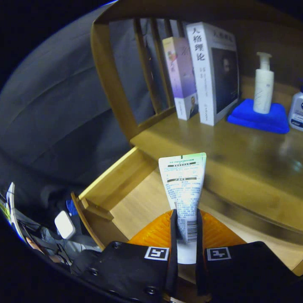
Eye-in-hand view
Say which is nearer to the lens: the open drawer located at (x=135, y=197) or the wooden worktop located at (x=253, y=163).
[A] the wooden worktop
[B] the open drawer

A

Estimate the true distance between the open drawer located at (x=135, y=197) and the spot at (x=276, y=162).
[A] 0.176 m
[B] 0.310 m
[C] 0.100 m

B

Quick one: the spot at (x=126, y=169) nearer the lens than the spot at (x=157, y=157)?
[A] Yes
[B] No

B

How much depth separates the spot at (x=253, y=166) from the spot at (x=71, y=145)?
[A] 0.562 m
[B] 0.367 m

A

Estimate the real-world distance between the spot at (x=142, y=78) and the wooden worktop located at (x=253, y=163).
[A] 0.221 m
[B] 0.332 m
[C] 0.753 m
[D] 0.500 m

C

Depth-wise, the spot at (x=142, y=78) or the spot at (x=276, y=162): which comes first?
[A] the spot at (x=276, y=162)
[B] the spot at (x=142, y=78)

A

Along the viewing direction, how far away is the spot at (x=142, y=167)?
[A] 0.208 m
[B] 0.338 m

B

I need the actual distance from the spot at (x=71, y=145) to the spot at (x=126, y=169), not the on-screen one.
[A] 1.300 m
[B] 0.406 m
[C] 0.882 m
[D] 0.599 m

D

